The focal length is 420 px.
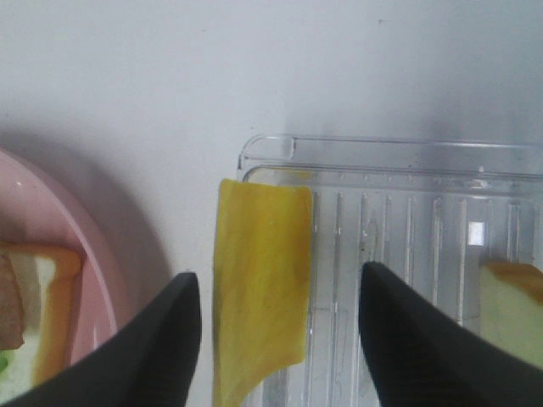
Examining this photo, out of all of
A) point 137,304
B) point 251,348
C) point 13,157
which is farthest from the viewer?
point 137,304

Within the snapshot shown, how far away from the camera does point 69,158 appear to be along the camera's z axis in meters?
0.216

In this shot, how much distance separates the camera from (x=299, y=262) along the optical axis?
0.188m

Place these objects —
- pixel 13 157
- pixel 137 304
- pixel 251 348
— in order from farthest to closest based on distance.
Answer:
1. pixel 137 304
2. pixel 13 157
3. pixel 251 348

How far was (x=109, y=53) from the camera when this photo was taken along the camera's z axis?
0.213m

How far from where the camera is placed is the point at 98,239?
0.188m

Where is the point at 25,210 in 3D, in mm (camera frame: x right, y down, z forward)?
(-121, 11, 210)

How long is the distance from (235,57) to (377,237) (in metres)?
0.108

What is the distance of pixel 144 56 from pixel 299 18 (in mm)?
78

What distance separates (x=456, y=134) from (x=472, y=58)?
1.34 inches

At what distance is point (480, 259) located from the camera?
0.187m

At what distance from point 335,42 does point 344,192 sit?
0.070m

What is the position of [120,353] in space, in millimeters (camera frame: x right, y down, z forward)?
(-27, 30, 77)

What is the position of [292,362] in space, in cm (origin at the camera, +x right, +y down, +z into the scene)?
(0.9, 7.8, 19.0)

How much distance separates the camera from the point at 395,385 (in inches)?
3.67

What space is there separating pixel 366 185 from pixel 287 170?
0.122ft

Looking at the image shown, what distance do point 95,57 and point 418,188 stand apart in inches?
6.65

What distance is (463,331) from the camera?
0.268ft

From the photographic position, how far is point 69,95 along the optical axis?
0.708ft

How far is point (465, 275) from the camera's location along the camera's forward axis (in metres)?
0.188

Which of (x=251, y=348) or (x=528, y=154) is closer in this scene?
(x=251, y=348)

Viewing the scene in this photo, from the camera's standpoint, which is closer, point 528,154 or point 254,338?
point 254,338
